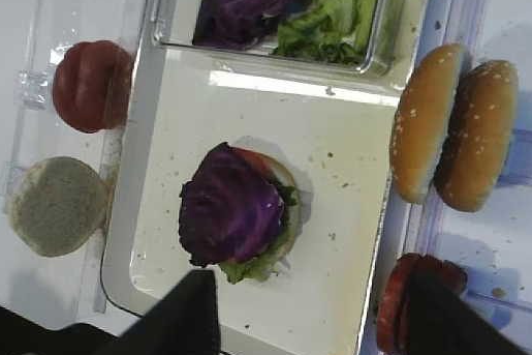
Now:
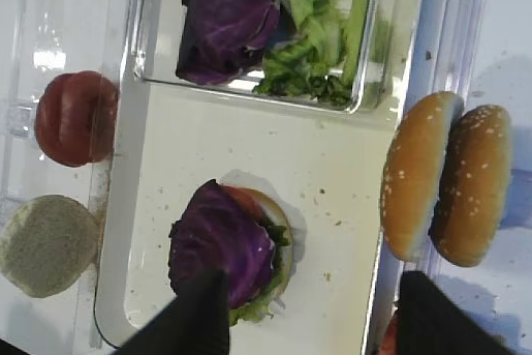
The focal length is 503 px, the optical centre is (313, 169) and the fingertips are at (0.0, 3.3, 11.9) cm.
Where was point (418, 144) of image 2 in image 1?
[430, 84]
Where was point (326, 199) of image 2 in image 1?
[334, 162]
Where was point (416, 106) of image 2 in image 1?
[428, 55]
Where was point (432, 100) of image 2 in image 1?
[443, 49]
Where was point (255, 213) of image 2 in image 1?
[265, 173]
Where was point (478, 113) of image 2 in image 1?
[486, 64]
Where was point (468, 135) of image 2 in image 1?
[476, 82]
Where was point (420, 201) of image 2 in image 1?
[430, 136]
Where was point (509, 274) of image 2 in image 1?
[510, 230]
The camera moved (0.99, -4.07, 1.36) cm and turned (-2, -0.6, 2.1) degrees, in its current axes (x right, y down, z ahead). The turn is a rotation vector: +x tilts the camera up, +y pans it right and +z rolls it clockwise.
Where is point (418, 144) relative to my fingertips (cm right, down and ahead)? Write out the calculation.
Match in image 1: (430, 84)
Lens distortion: small
With the camera's turn undone = (430, 84) rotated by (2, 0.6, -2.1) degrees = (433, 61)
Shift in y = 61 - 144 = -83 px
Pixels from centre = 61 - 169 = -108 px
Depth = (focal length × move down - pixels from centre × move ahead) / shift = (503 × (-4.07) - (-108) × 1.36) / (-83) = (-2047.21 - (-146.88)) / (-83) = -1900.33 / (-83) = 22.9 cm
Right of the camera = (x - centre x) × depth / focal length = (418 - 313) × 22.9 / 503 = 4.8 cm
Down from the camera = (y - centre y) × depth / focal length = (144 - 169) × 22.9 / 503 = -1.1 cm
From the fingertips = (right, down, depth) - fingertips = (4.8, -1.1, 22.9) - (0.0, 3.3, 11.9) = (4.8, -4.4, 11.0) cm
If I closed now, would that point be between the fingertips? no
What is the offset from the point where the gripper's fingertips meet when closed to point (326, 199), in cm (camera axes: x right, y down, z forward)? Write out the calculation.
Match in image 1: (334, 162)
Lens distortion: small
With the camera's turn undone = (334, 162) rotated by (2, 0.6, -2.1) degrees = (339, 144)
Shift in y = 144 - 199 = -55 px
Pixels from centre = 144 - 169 = -25 px
Depth = (focal length × move down - pixels from centre × move ahead) / shift = (503 × (-4.07) - (-25) × 1.36) / (-55) = (-2047.21 - (-34)) / (-55) = -2013.21 / (-55) = 36.6 cm
Right of the camera = (x - centre x) × depth / focal length = (326 - 313) × 36.6 / 503 = 0.9 cm
Down from the camera = (y - centre y) × depth / focal length = (199 - 169) × 36.6 / 503 = 2.2 cm
From the fingertips = (right, down, depth) - fingertips = (0.9, 2.2, 36.6) - (0.0, 3.3, 11.9) = (0.9, -1.1, 24.7) cm
If I closed now, would that point be between the fingertips? no
